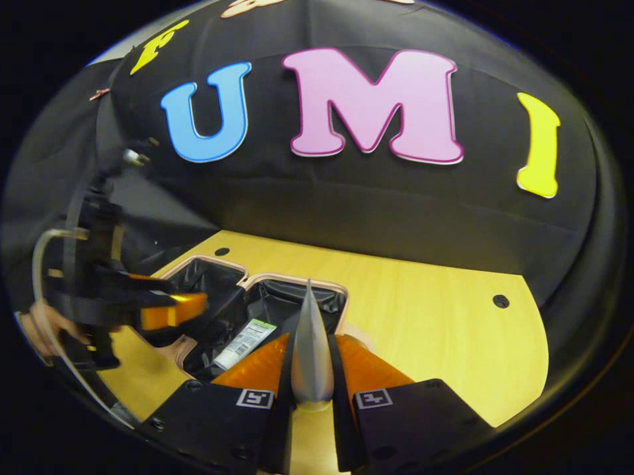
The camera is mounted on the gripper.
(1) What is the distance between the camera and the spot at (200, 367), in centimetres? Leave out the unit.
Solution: 27.1
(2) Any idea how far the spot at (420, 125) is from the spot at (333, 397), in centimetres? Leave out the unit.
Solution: 46.0
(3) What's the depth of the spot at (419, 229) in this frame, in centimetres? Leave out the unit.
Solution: 48.5
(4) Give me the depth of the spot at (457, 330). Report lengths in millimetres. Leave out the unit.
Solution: 335
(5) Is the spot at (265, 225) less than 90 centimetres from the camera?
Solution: yep
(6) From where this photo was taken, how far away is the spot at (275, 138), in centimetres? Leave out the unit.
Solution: 43.1
